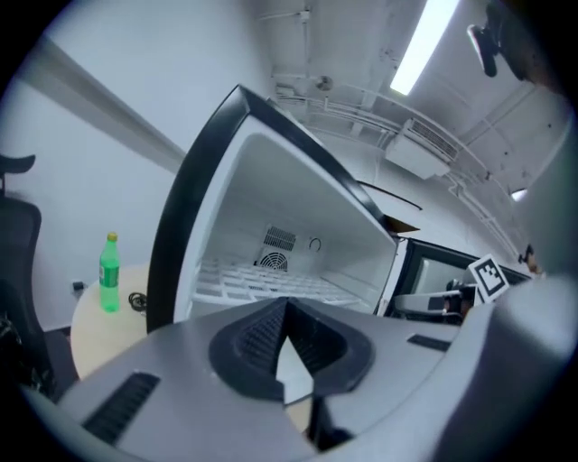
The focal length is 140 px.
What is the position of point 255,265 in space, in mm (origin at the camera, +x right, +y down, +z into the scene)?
(-80, 83, 310)

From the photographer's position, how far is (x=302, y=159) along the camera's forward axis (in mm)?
109

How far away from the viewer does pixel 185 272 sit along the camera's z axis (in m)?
0.074

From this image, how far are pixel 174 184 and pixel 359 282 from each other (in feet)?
1.260

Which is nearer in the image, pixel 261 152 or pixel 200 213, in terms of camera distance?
pixel 200 213

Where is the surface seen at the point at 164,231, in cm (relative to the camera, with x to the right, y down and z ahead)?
(-7.4, 0.0, 6.4)

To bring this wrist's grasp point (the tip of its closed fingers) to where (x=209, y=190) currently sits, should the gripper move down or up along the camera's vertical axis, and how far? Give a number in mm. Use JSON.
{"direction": "up", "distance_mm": 79}

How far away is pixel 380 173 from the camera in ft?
5.908

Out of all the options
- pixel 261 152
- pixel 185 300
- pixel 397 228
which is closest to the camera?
pixel 185 300

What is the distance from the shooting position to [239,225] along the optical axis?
28.2cm

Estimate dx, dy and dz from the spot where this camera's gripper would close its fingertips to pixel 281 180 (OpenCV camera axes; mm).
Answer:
(-17, -114, 48)

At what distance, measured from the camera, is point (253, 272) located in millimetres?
261

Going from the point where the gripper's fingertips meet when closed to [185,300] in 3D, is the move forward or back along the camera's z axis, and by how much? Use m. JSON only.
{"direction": "back", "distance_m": 0.035}

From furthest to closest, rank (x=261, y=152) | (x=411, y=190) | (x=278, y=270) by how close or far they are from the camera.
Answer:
(x=411, y=190)
(x=278, y=270)
(x=261, y=152)

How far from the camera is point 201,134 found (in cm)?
6.6

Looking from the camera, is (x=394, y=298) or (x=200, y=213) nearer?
(x=200, y=213)

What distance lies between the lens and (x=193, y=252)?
0.076m

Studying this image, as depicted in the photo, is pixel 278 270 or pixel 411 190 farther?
pixel 411 190

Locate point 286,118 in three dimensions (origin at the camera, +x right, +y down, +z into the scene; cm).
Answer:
(-0.2, -9.2, 9.3)

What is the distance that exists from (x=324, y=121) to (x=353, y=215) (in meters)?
2.394

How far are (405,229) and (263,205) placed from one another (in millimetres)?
304

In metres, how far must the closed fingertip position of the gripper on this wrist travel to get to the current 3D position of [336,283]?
0.299

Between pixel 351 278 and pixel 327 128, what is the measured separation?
2.367 metres

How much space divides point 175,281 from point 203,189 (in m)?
0.062

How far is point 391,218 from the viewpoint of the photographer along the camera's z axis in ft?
0.698

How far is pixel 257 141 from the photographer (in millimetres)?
95

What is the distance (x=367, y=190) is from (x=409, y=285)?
0.742 ft
